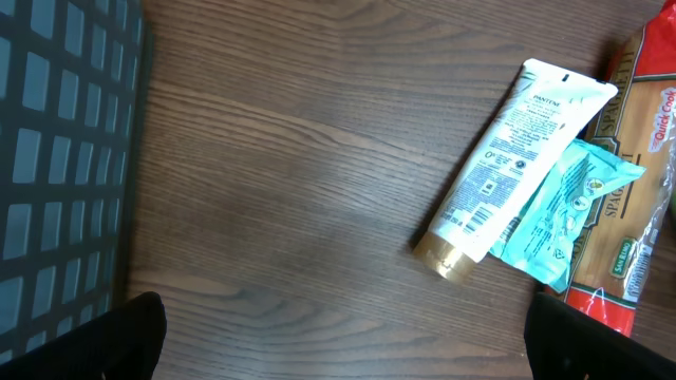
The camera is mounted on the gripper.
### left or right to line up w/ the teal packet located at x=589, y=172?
right

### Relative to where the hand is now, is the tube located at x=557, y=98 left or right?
right

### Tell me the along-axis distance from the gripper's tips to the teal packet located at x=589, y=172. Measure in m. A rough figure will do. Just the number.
0.19

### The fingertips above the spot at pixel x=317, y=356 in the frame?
yes

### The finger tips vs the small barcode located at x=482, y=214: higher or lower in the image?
lower

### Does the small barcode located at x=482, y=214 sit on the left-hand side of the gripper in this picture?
no

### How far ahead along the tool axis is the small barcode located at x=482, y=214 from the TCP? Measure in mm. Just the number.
165

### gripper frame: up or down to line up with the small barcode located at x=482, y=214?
down

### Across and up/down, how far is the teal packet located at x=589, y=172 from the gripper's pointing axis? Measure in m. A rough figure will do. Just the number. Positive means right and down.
[0.21, 0.04]

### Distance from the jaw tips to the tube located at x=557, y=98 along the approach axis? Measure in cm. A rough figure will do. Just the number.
22

